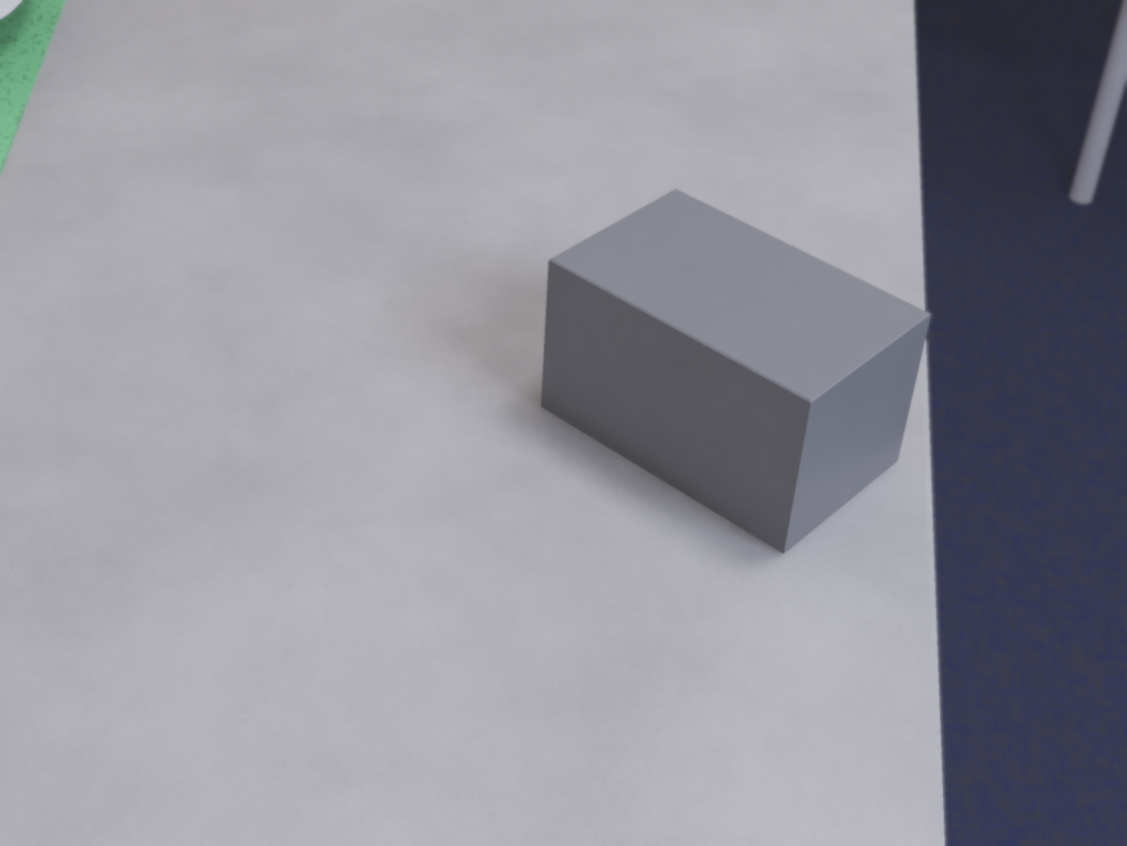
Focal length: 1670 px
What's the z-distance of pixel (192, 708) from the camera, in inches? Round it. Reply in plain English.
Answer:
Roughly 15 in from the viewpoint.
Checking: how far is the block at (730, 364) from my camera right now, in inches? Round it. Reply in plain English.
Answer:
Somewhere near 16 in.
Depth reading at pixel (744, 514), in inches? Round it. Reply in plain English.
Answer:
I'd say 17 in.
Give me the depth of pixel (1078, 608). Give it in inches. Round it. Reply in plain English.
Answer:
61 in or so.
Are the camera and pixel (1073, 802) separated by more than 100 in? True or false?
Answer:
False.
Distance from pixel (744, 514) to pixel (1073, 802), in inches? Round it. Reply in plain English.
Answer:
I get 42 in.
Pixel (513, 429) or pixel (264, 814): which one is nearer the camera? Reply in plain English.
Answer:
Pixel (264, 814), it seems.
